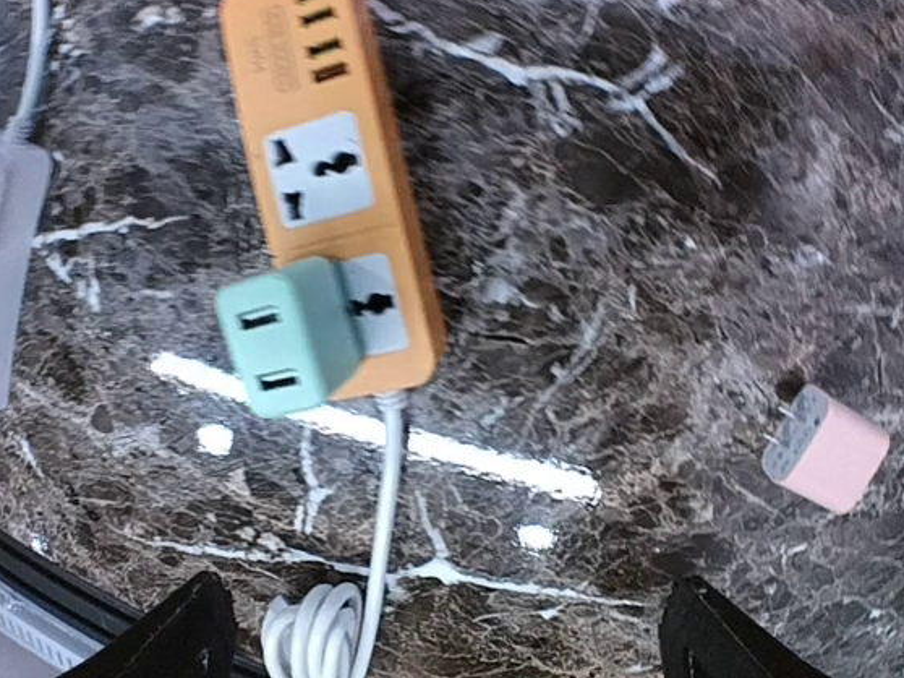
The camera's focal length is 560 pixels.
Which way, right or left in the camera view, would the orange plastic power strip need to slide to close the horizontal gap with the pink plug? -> right
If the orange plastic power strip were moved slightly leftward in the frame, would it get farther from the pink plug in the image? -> yes
